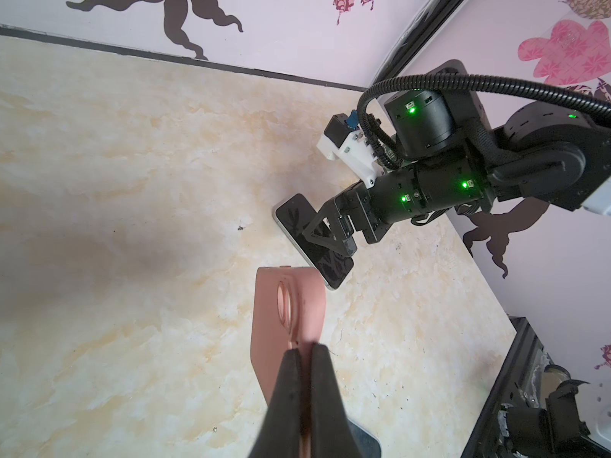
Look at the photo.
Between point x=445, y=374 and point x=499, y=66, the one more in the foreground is point x=445, y=374.
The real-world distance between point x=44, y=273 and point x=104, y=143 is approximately 15 cm.
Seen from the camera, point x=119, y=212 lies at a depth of 28 cm.
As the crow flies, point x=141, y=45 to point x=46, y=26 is 11 cm.
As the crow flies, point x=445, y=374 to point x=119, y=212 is 54 cm.
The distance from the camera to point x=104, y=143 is 30 cm.
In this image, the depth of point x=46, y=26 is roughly 33 cm.
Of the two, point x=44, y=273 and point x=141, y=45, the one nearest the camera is point x=44, y=273.
